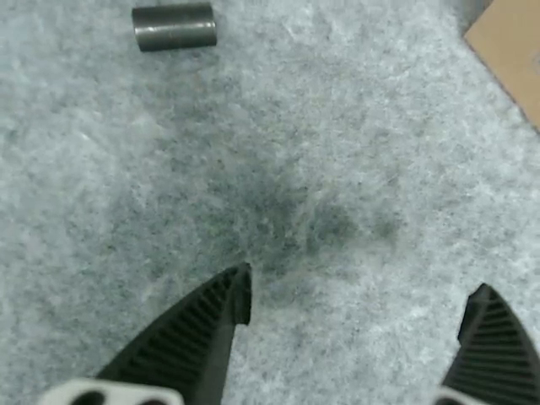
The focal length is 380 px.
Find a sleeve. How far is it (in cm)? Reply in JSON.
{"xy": [175, 25], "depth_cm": 16.2}
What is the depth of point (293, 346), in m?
0.149
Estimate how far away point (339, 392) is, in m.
0.147
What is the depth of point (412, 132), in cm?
17.9
